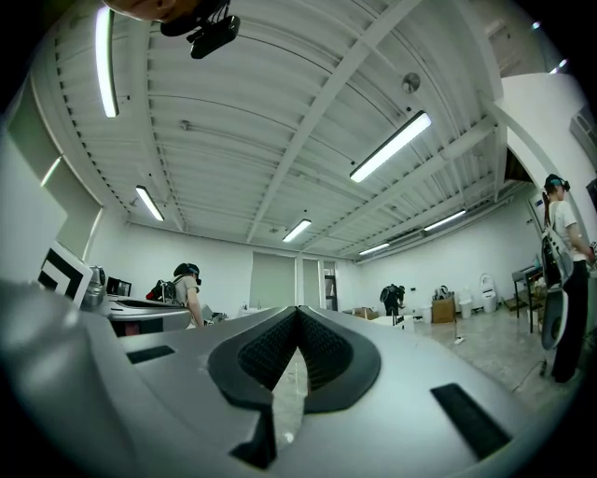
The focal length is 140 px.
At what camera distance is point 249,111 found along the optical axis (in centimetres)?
115.9

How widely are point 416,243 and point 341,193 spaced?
11.570 feet

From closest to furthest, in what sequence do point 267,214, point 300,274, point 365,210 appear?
1. point 365,210
2. point 267,214
3. point 300,274

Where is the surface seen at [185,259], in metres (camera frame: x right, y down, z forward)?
(-3.103, 0.590, 3.245)

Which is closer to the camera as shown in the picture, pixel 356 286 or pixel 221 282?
pixel 221 282

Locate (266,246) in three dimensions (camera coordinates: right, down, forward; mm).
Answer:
(-985, 261, 4344)

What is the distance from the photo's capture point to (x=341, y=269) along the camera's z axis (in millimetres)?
5633

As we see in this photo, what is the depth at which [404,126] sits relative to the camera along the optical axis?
1.00 meters

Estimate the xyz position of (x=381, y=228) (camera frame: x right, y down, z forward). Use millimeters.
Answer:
(2508, -281, 3795)

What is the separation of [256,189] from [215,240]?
8.150ft

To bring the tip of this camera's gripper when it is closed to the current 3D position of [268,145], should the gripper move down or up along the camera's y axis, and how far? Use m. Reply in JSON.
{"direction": "up", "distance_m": 1.234}

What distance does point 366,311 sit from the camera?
13.457 ft

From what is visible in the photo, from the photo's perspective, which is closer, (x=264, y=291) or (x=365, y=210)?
(x=365, y=210)

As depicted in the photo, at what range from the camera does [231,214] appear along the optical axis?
3.02 metres

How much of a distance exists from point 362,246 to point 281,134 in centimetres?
436.8

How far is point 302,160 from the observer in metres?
1.82

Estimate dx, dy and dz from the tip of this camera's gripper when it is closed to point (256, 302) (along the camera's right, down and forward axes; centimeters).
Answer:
(-121.8, 184.6, 373.3)

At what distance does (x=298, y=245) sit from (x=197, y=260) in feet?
10.56

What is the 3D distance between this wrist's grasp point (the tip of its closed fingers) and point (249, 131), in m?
1.91

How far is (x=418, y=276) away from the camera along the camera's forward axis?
3.79 metres

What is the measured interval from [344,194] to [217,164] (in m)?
2.20

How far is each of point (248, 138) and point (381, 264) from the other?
5850 mm

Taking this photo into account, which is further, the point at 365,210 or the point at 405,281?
the point at 405,281

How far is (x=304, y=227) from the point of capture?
2.93 metres

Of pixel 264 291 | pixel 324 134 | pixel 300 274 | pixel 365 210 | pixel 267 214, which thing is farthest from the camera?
pixel 300 274

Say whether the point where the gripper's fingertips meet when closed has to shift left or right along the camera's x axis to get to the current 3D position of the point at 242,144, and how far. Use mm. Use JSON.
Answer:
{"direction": "left", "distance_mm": 699}

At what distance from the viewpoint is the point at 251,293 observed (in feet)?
12.65
